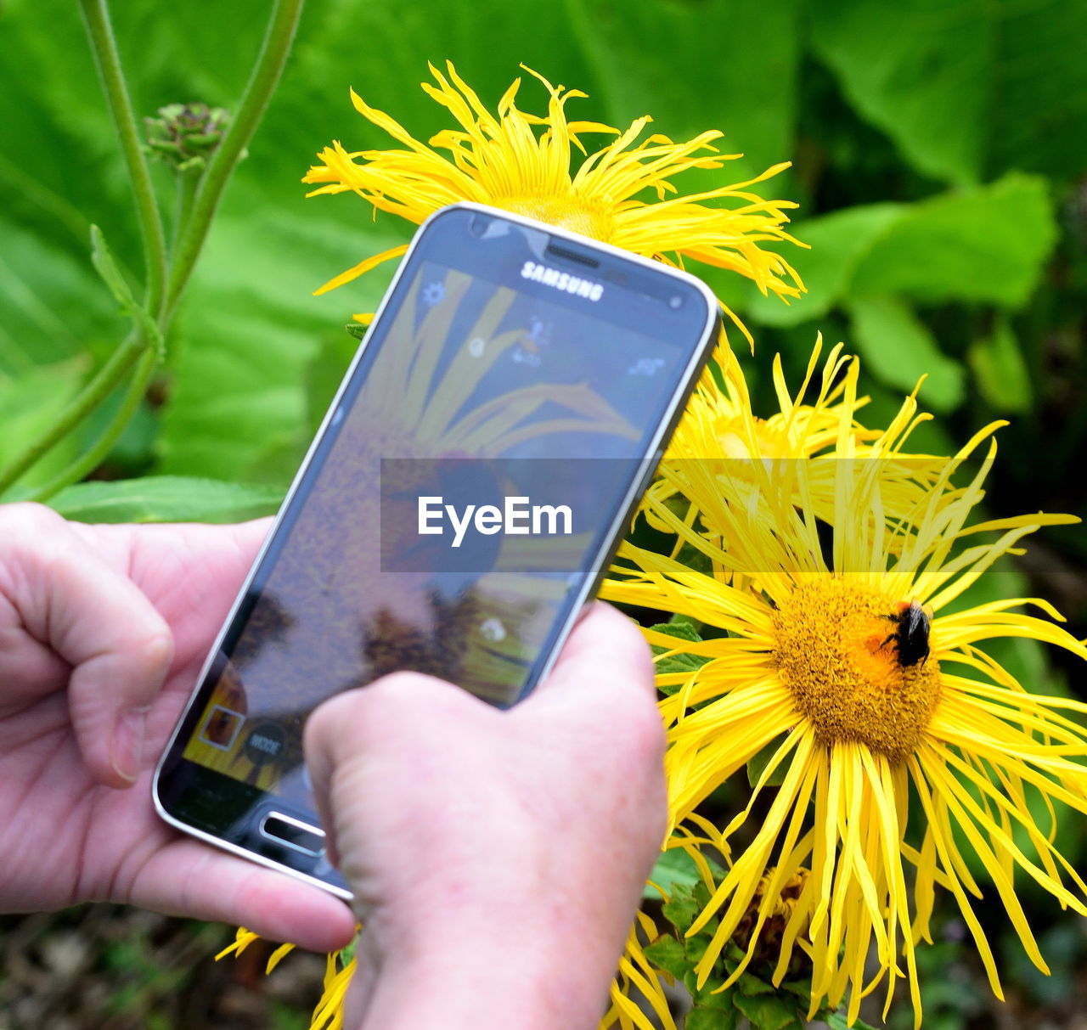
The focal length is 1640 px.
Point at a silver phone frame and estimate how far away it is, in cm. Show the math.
Location: (597, 560)
Edges: (173, 826), (656, 261)
Size in the image = √((656 − 173)² + (826 − 261)²) = 743 px
Physical size ≈ 15.8 cm
Distance from the camera = focal length × physical size ÷ size in the image = 1640 × 15.8 ÷ 743 = 34.9 cm
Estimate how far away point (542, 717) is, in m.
0.298
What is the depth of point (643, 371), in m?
0.353
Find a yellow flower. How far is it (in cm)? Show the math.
Location: (564, 189)
Edges: (325, 150), (786, 220)
Size in the image = √((786 − 325)² + (220 − 150)²) = 466 px
Physical size ≈ 11.1 cm
Distance from the camera = focal length × physical size ÷ size in the image = 1640 × 11.1 ÷ 466 = 39.1 cm
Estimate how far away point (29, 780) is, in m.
0.368
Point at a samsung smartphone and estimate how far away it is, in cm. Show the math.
Location: (442, 509)
Edges: (202, 835), (626, 253)
Size in the image = √((626 − 202)² + (835 − 253)²) = 720 px
Physical size ≈ 15.8 cm
Distance from the camera = focal length × physical size ÷ size in the image = 1640 × 15.8 ÷ 720 = 36.0 cm
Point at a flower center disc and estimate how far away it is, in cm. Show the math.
Location: (853, 667)
Edges: (796, 589), (913, 750)
Size in the image = √((913 − 796)² + (750 − 589)²) = 199 px
Physical size ≈ 4.3 cm
Distance from the camera = focal length × physical size ÷ size in the image = 1640 × 4.3 ÷ 199 = 35.4 cm
